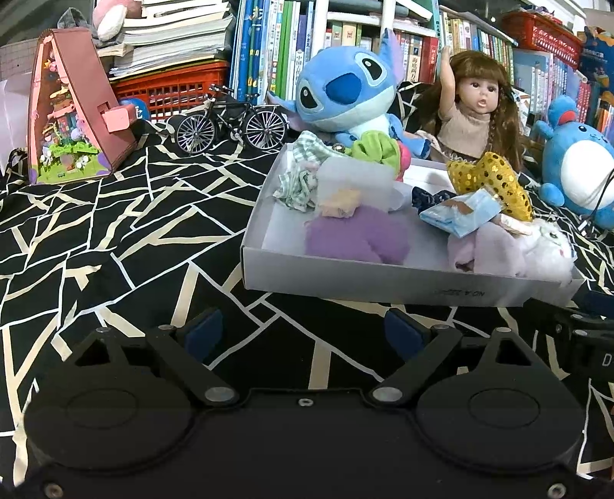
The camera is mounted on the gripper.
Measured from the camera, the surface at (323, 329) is 0.170 m away.
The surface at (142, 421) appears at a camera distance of 0.043 m.
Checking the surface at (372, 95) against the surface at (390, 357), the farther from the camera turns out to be the surface at (372, 95).
